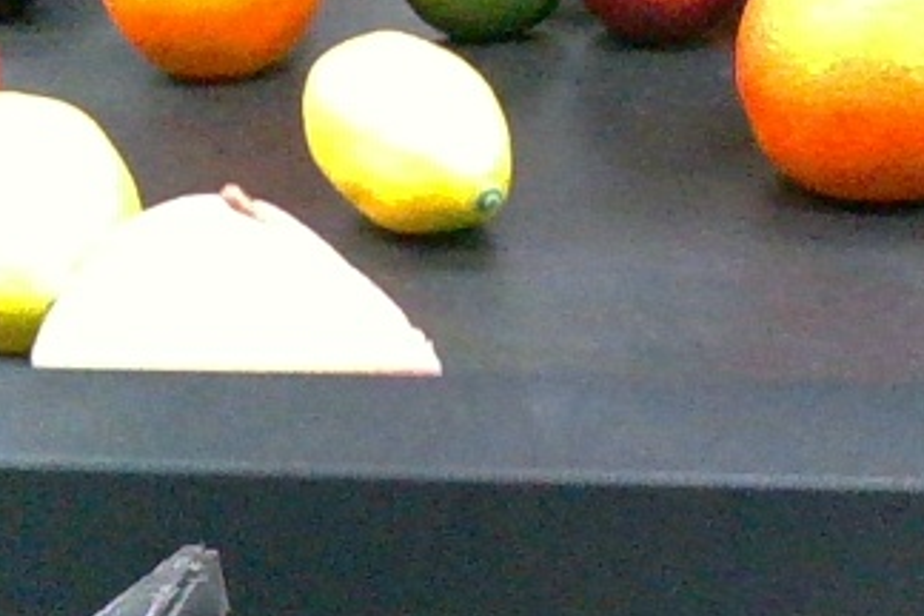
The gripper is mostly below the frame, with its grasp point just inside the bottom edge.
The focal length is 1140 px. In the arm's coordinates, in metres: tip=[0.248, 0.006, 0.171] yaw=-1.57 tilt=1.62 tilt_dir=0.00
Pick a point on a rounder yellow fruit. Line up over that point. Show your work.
Rounder yellow fruit: at (4, 212)
Spot straight below the gripper: below the picture
Error right in the picture ≈ -0.155 m
Error up in the picture ≈ 0.186 m
Picture right, in the arm's axes = (cos(yaw), sin(yaw)) = (cos(-1.57), sin(-1.57)) = (0.001, -1.000)
Picture up, in the arm's axes = (-sin(yaw), cos(yaw)) = (1.000, 0.001)
Move = error right · picture right + error up · picture up = -0.155 · (0.001, -1.000) + 0.186 · (1.000, 0.001) = (0.186, 0.155) m
Goal = tip + move = (0.248, 0.006) + (0.186, 0.155) = (0.434, 0.161) m
Distance to move = √(0.186² + 0.155²) = 0.242 m
Lined up before moving (within 0.02 m)? 0.242 ≥ 0.02, so no
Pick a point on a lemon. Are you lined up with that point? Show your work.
Lemon: at (409, 126)
Spot straight below the gripper: below the picture
Error right in the picture ≈ -0.063 m
Error up in the picture ≈ 0.254 m
Picture right, in the arm's axes = (cos(yaw), sin(yaw)) = (cos(-1.57), sin(-1.57)) = (0.001, -1.000)
Picture up, in the arm's axes = (-sin(yaw), cos(yaw)) = (1.000, 0.001)
Move = error right · picture right + error up · picture up = -0.063 · (0.001, -1.000) + 0.254 · (1.000, 0.001) = (0.254, 0.063) m
Goal = tip + move = (0.248, 0.006) + (0.254, 0.063) = (0.502, 0.069) m
Distance to move = √(0.254² + 0.063²) = 0.262 m
Lined up (within 0.02 m)? 0.262 ≥ 0.02, so no
